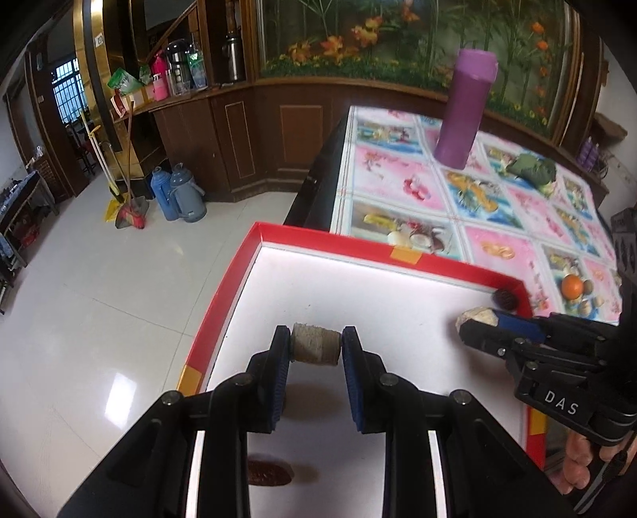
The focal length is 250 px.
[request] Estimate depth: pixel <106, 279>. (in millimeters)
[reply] about 1144 mm
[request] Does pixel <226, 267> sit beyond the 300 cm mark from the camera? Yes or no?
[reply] no
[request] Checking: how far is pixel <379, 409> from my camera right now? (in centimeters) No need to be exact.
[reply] about 7 cm
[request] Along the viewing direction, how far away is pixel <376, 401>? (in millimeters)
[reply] about 69 mm
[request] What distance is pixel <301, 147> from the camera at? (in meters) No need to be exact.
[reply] about 1.28 m
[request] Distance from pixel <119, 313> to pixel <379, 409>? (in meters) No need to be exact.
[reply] about 1.47 m
